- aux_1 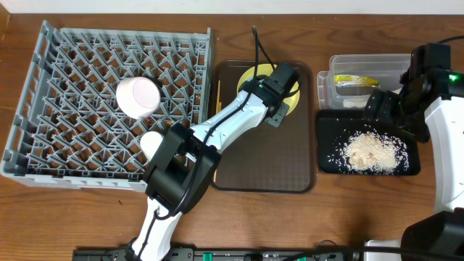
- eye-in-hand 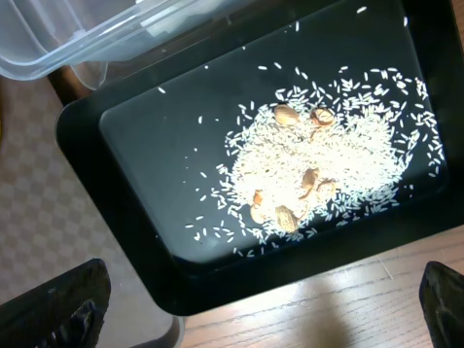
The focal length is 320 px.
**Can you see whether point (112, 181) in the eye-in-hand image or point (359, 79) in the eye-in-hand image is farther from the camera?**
point (112, 181) in the eye-in-hand image

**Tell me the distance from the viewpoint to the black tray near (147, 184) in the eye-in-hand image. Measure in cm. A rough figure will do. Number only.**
28

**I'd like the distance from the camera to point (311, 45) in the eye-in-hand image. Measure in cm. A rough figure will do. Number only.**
22

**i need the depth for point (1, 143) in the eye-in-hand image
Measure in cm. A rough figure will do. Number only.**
28

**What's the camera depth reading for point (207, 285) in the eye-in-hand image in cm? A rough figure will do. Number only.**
29

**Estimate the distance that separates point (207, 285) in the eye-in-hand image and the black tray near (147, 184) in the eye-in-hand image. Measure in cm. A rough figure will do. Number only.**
10

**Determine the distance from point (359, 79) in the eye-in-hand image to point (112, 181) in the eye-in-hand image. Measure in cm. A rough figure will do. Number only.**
21

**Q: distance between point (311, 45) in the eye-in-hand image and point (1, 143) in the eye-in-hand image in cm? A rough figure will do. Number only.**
26

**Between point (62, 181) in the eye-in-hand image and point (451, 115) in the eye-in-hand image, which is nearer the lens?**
point (451, 115) in the eye-in-hand image

